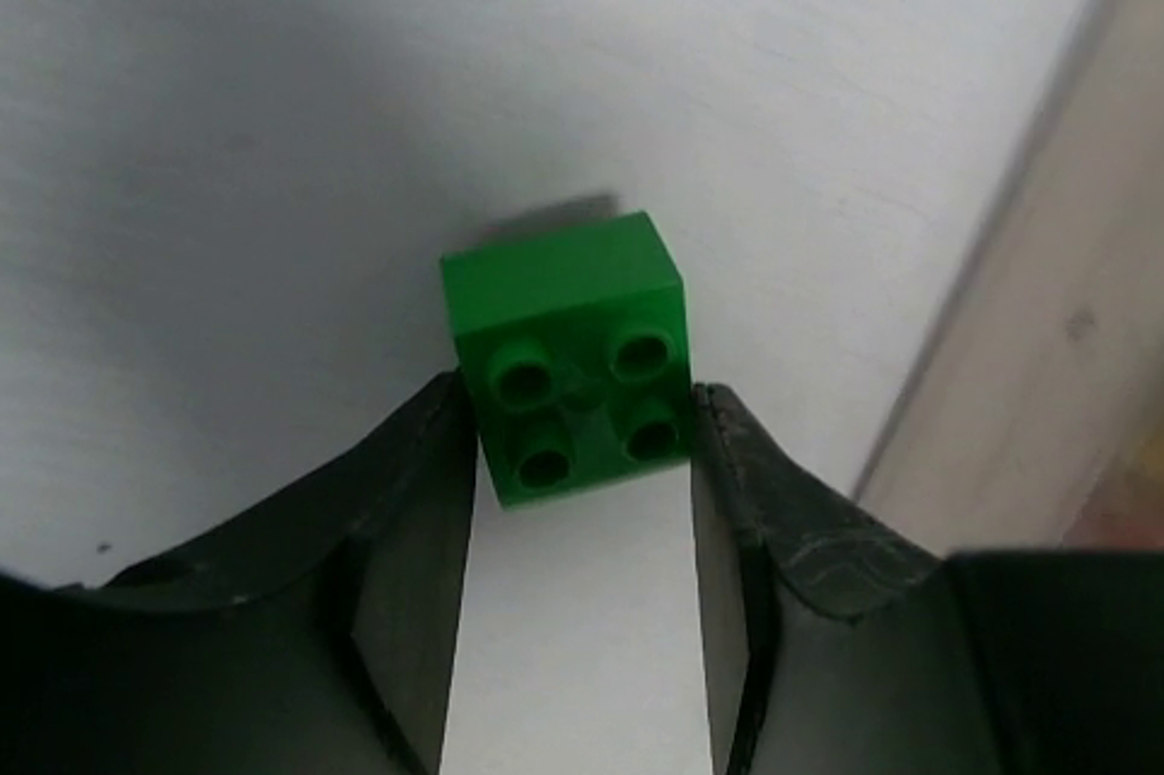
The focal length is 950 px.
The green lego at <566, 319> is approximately 3.1 centimeters in width.
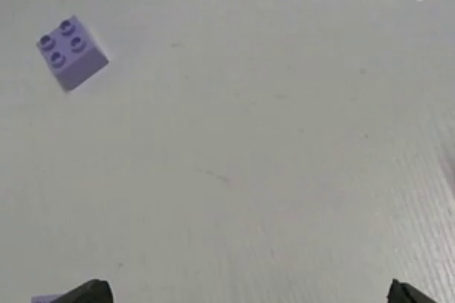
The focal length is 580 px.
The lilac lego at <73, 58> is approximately 3.2 centimeters in width.
